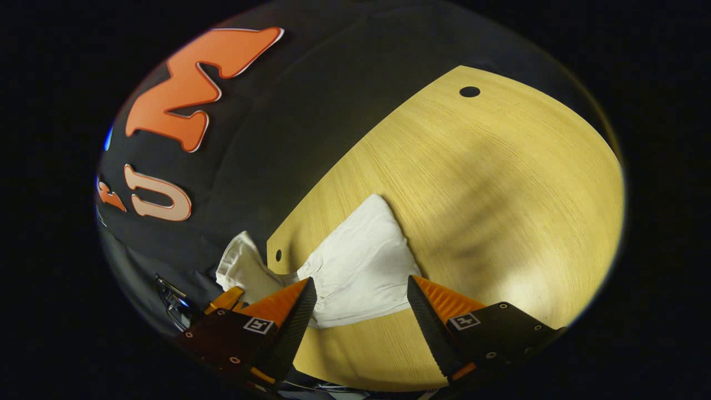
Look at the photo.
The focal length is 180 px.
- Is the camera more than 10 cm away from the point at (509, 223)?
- yep
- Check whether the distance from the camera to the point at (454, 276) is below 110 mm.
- nope
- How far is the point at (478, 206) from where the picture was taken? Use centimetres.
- approx. 23.4 cm
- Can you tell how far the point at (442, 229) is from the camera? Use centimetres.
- approx. 26.9 cm
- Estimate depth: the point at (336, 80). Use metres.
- approx. 0.317 m
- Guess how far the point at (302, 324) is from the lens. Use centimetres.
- approx. 9.2 cm
